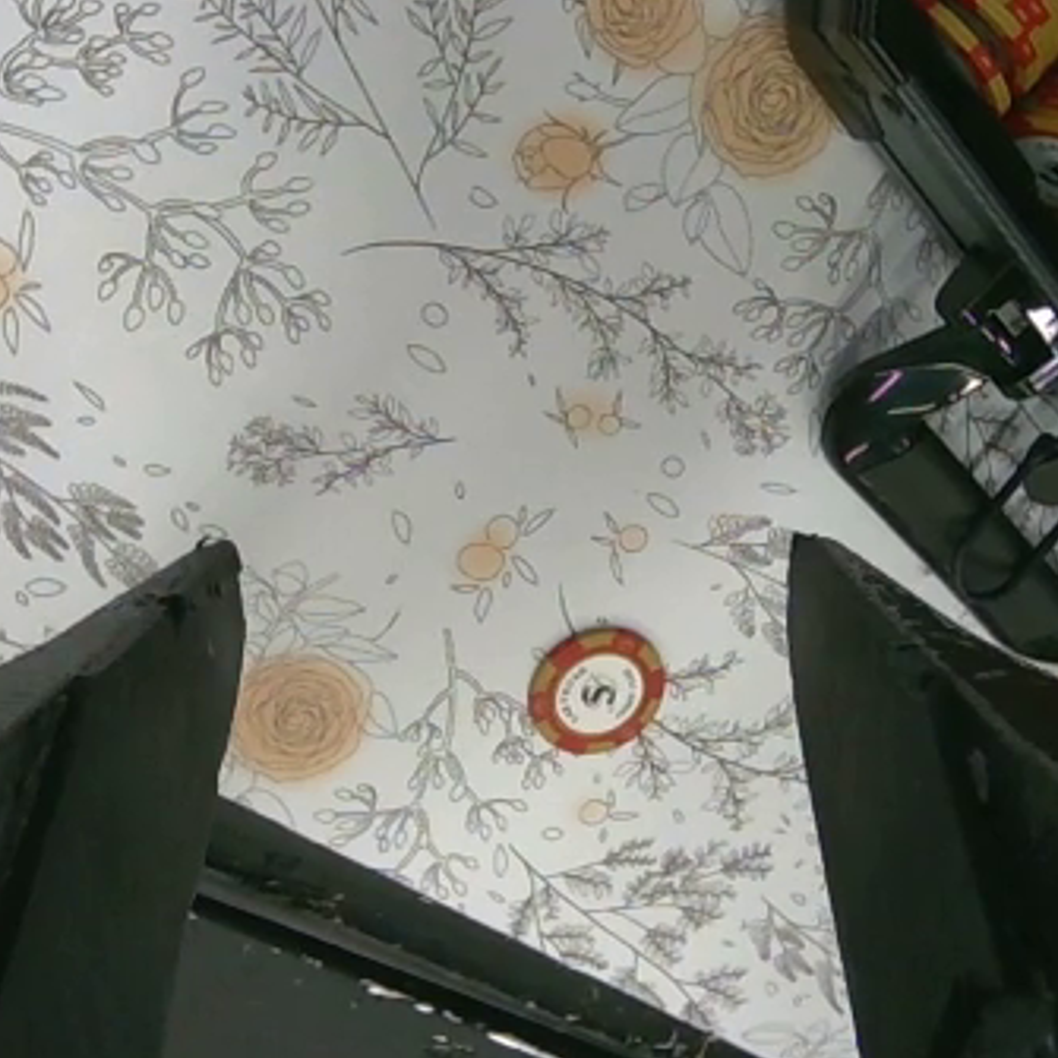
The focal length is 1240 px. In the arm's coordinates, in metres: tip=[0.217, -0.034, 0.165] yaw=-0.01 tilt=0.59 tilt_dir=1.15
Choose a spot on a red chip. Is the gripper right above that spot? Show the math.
Red chip: at (595, 690)
Going straight down, the gripper lands at: (341, 290)
Offset right in the image ~ 0.065 m
Offset up in the image ~ -0.119 m
Image right, in the arm's axes = (cos(yaw), sin(yaw)) = (cos(-0.01), sin(-0.01)) = (1.000, -0.010)
Image up, in the arm's axes = (-sin(yaw), cos(yaw)) = (0.010, 1.000)
Move = offset right * image right + offset up * image up = 0.065 * (1.000, -0.010) + (-0.119) * (0.010, 1.000) = (0.064, -0.120) m
Goal = tip + move = (0.217, -0.034) + (0.064, -0.120) = (0.281, -0.154) m
Length of the move = sqrt(0.064**2 + (-0.120)**2) = 0.136 m
Lined up (within 0.02 m)? 0.136 >= 0.02, so no
